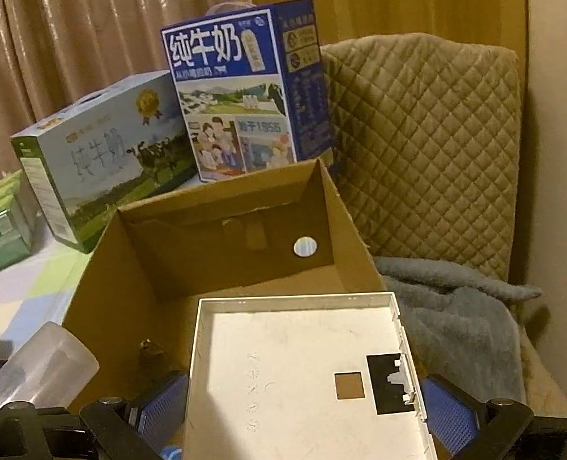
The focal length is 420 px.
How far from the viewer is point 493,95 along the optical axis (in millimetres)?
641

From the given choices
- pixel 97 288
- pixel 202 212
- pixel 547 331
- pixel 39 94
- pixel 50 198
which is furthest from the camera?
pixel 39 94

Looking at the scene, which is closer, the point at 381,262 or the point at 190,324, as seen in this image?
the point at 190,324

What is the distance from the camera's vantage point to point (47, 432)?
7.5 cm

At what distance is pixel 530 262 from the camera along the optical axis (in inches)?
32.42

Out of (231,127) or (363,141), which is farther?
(363,141)

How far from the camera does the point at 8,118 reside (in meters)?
1.427

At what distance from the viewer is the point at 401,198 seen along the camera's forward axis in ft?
2.392

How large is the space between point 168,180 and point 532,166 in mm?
706

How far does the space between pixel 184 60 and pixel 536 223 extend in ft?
2.423

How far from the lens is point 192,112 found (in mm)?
649

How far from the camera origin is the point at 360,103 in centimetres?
65.7

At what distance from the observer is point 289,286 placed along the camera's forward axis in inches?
17.86

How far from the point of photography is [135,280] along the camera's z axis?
41.4 centimetres

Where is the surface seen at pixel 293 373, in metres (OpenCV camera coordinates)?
(0.003, 0.051, 0.145)

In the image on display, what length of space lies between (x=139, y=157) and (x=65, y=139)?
140 millimetres

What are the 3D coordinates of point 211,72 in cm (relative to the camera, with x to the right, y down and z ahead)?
(-10.5, -23.0, 58.3)

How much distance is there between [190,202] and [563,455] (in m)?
0.386

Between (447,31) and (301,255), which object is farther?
(447,31)

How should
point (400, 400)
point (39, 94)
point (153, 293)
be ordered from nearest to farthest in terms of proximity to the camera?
point (400, 400)
point (153, 293)
point (39, 94)

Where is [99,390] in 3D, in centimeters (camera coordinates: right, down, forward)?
(-13.8, 11.5, 27.7)

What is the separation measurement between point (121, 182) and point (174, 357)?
35.2 cm

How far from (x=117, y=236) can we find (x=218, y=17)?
1.074 ft
